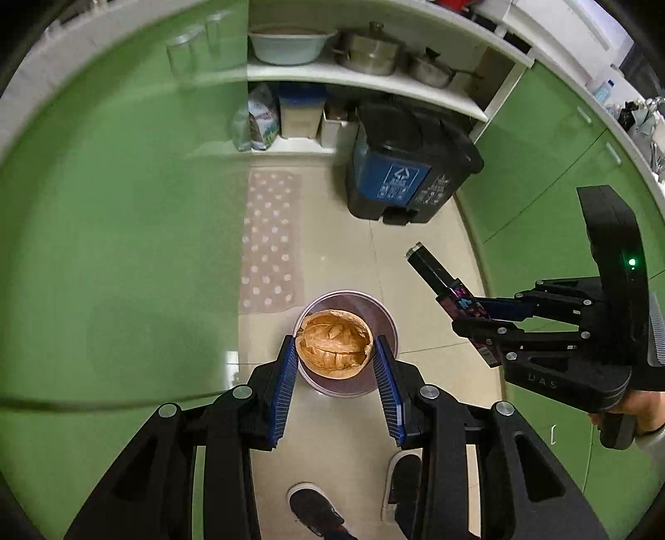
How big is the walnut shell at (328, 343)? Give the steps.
Physical span ~ 3.6 cm
Opposite edges: (295, 340), (372, 348)
Span in the image = sqrt((372 - 295)**2 + (348 - 340)**2) = 77 px
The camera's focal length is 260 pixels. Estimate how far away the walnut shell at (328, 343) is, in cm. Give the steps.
Distance = focal length * physical span / span in the image = 260 * 3.6 / 77 = 12.2 cm
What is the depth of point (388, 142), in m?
0.594
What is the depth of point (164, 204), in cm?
22.0
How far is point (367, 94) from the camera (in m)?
0.755
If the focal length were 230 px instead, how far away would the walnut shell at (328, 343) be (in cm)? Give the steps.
Distance = focal length * physical span / span in the image = 230 * 3.6 / 77 = 10.8 cm
